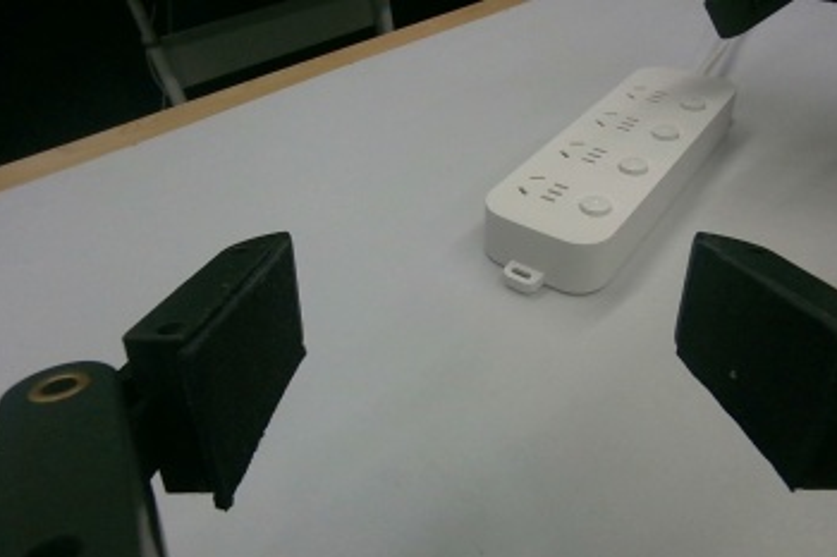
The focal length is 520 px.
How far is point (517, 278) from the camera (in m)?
0.255
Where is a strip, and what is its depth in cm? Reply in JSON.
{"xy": [611, 180], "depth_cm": 26.7}
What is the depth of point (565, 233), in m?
0.239
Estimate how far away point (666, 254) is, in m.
0.270
